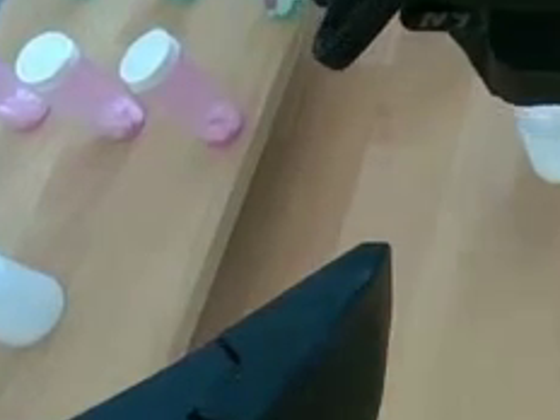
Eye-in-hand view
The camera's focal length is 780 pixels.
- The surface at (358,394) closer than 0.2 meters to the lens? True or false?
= True
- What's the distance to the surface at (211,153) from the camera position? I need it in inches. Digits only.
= 15.6
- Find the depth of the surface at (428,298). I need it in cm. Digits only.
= 36.9
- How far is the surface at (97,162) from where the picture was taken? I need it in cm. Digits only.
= 42.2
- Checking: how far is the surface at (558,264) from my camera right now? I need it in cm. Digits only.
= 34.7
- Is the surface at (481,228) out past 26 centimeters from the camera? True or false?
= True
